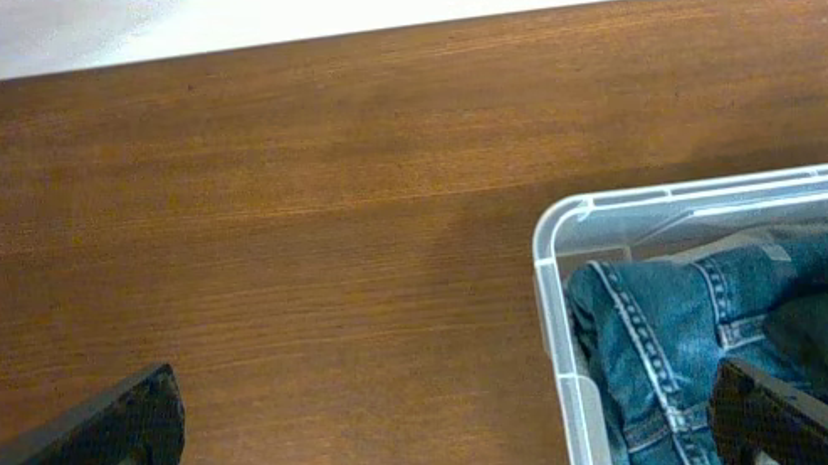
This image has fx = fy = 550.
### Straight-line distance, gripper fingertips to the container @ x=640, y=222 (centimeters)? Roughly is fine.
26

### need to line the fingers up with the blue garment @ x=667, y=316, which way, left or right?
right

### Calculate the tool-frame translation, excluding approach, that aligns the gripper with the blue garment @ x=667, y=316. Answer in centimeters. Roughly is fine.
right 12, down 12

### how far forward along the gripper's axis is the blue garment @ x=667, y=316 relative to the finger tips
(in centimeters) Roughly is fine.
17

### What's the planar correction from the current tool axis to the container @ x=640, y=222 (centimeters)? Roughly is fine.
right 12, down 9

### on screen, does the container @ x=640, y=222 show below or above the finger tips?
above

